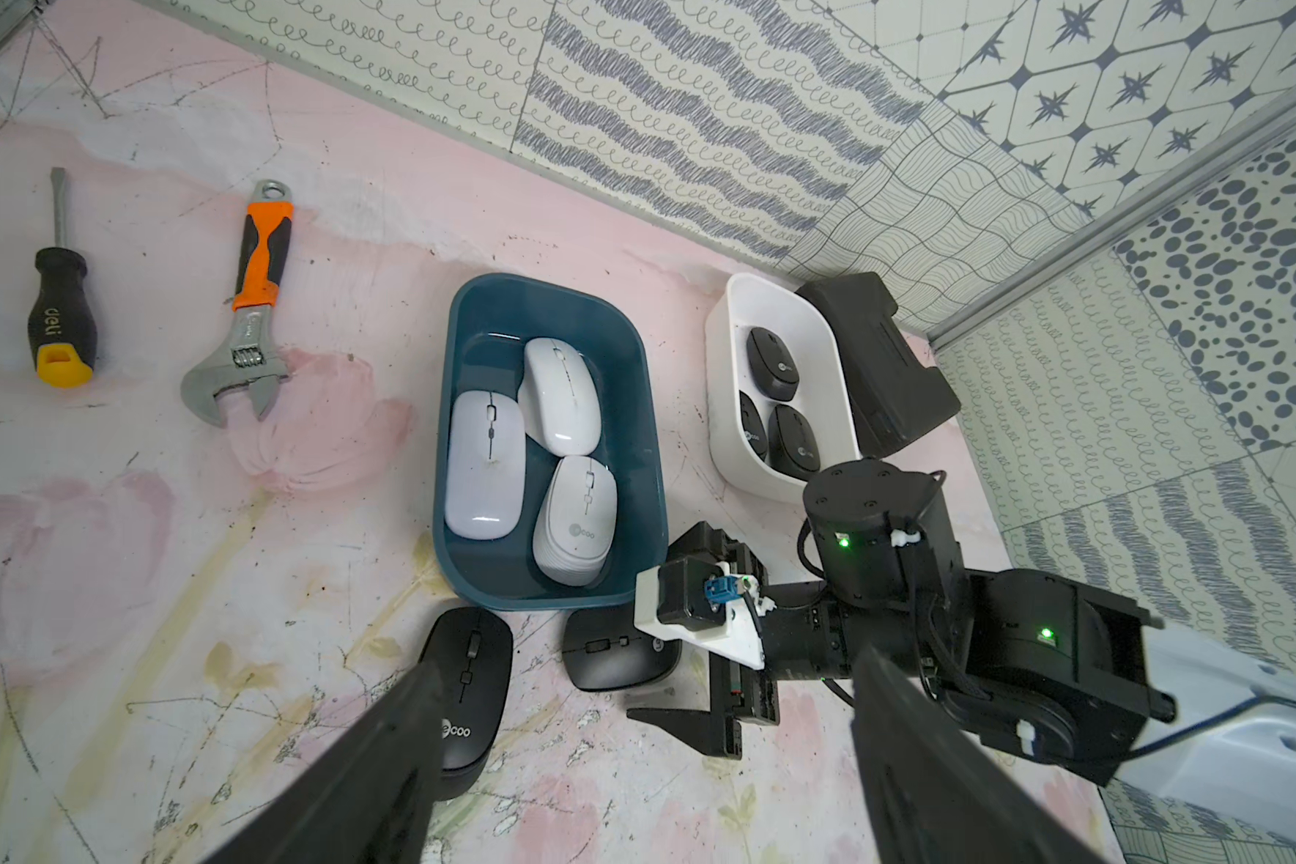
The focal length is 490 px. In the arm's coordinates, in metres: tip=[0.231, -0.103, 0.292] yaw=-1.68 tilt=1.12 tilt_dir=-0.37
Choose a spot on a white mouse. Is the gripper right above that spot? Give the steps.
White mouse: at (560, 407)
Where the gripper would land: (432, 739)
Gap right in the image: about 0.045 m
Gap up in the image: about 0.220 m
Image right, in the arm's axes = (cos(yaw), sin(yaw)) = (cos(-1.68), sin(-1.68)) = (-0.109, -0.994)
Image up, in the arm's axes = (-sin(yaw), cos(yaw)) = (0.994, -0.109)
Move = gap right * image right + gap up * image up = 0.045 * (-0.109, -0.994) + 0.220 * (0.994, -0.109) = (0.214, -0.069) m
New position = tip + move = (0.231, -0.103) + (0.214, -0.069) = (0.445, -0.172) m
Length of the move = sqrt(0.214^2 + (-0.069)^2) = 0.225 m
Lined up (within 0.02 m)? 0.225 >= 0.02, so no
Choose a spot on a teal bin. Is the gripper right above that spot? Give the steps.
Teal bin: at (506, 309)
Where the gripper would land: (432, 739)
Gap right in the image: about -0.013 m (as if seen from straight overhead; perspective puts the point's pixel right of the landing spot)
Gap up in the image: about 0.291 m
Image right, in the arm's axes = (cos(yaw), sin(yaw)) = (cos(-1.68), sin(-1.68)) = (-0.109, -0.994)
Image up, in the arm's axes = (-sin(yaw), cos(yaw)) = (0.994, -0.109)
Move = gap right * image right + gap up * image up = -0.013 * (-0.109, -0.994) + 0.291 * (0.994, -0.109) = (0.291, -0.019) m
New position = tip + move = (0.231, -0.103) + (0.291, -0.019) = (0.522, -0.122) m
Length of the move = sqrt(0.291^2 + (-0.019)^2) = 0.292 m
Lined up (within 0.02 m)? 0.292 >= 0.02, so no
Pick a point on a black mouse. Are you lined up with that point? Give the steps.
Black mouse: at (613, 657)
Where the gripper would land: (432, 739)
Gap right in the image: about 0.109 m
Gap up in the image: about 0.047 m
Image right, in the arm's axes = (cos(yaw), sin(yaw)) = (cos(-1.68), sin(-1.68)) = (-0.109, -0.994)
Image up, in the arm's axes = (-sin(yaw), cos(yaw)) = (0.994, -0.109)
Move = gap right * image right + gap up * image up = 0.109 * (-0.109, -0.994) + 0.047 * (0.994, -0.109) = (0.035, -0.113) m
New position = tip + move = (0.231, -0.103) + (0.035, -0.113) = (0.266, -0.216) m
Length of the move = sqrt(0.035^2 + (-0.113)^2) = 0.118 m
Lined up (within 0.02 m)? 0.118 >= 0.02, so no
